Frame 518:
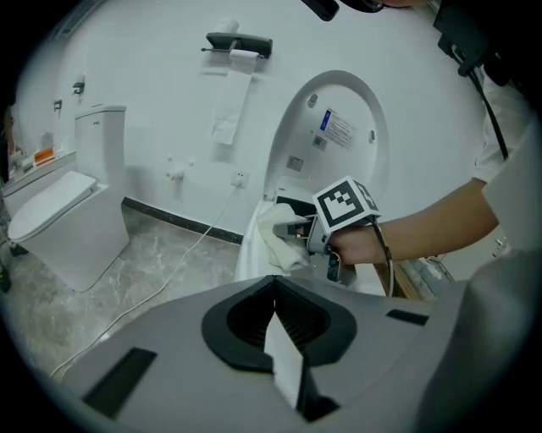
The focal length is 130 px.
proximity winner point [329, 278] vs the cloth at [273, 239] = point [329, 278]
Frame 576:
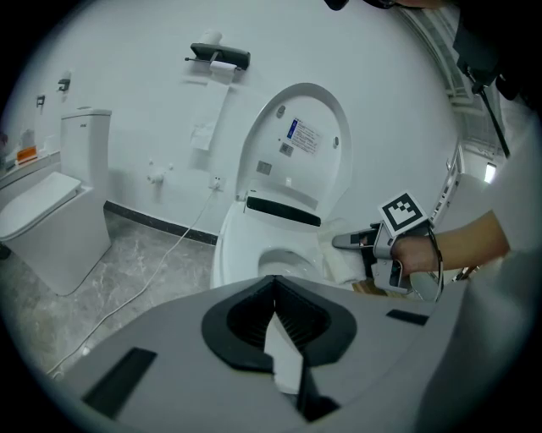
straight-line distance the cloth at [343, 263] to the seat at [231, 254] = 240 mm
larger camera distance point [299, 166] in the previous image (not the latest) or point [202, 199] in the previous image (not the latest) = point [202, 199] in the previous image (not the latest)
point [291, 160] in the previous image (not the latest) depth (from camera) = 376 mm
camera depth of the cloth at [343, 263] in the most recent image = 237 mm
